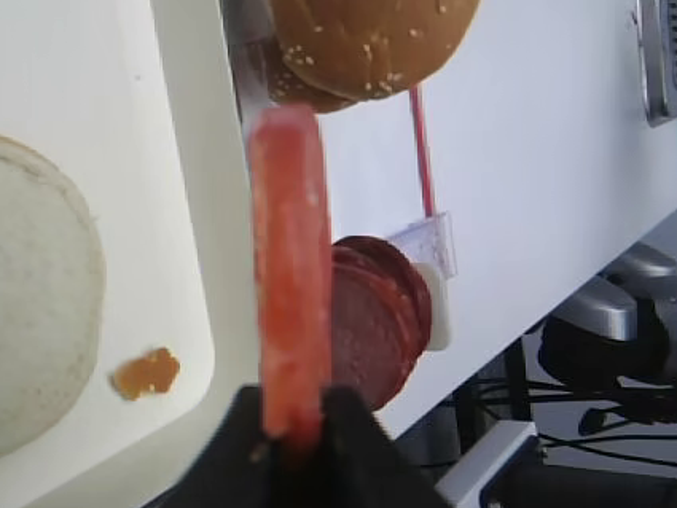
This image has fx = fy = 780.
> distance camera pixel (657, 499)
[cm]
40.2 centimetres
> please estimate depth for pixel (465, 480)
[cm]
43.3 centimetres
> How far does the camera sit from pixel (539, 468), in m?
0.452 metres
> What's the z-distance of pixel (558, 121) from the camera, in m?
0.630 metres
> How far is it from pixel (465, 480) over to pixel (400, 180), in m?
0.168 metres
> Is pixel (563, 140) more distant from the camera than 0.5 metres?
Yes
